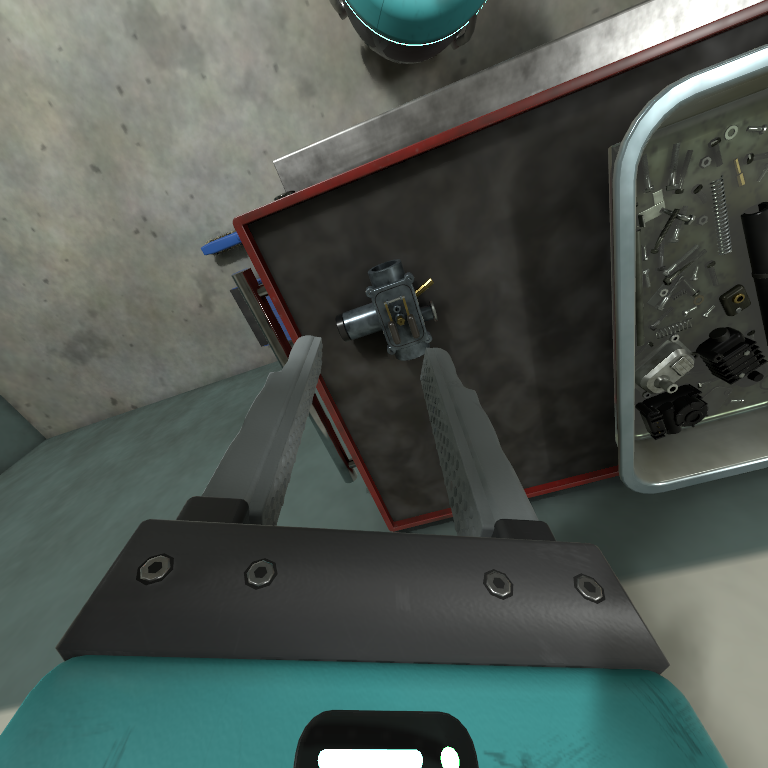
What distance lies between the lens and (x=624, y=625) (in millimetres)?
53

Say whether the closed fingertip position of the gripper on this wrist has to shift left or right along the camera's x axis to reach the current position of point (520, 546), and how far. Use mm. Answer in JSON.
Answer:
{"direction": "right", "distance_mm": 30}

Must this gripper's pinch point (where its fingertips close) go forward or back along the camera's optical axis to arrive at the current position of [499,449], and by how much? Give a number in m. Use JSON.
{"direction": "back", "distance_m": 0.064}

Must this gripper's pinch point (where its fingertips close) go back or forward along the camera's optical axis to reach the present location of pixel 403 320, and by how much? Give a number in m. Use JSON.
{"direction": "forward", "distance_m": 0.159}

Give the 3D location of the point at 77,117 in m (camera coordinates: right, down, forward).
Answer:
(-0.915, -0.796, 1.052)

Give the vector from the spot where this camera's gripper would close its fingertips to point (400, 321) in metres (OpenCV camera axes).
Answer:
(0.021, -0.046, 0.163)

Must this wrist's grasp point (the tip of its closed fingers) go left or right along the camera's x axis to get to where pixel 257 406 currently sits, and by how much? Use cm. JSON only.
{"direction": "left", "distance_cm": 3.3}

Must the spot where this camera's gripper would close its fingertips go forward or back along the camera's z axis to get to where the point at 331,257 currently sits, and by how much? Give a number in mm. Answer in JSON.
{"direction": "forward", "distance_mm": 182}

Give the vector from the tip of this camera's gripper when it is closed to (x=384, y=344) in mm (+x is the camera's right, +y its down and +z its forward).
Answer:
(6, -32, 229)

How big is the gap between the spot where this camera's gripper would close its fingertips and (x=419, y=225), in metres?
0.22

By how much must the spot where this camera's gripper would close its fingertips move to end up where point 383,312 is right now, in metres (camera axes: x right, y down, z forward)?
(0.005, -0.056, 0.169)

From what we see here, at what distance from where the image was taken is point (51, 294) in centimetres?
130.5

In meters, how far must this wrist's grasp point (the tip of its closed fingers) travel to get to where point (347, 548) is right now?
0.12

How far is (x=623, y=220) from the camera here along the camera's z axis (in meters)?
0.27

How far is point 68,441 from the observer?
1.49 m

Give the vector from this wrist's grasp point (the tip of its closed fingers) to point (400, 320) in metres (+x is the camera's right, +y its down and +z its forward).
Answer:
(0.021, -0.047, 0.159)

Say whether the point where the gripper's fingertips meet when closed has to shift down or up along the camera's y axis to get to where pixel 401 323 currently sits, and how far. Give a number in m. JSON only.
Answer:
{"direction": "up", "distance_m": 0.044}
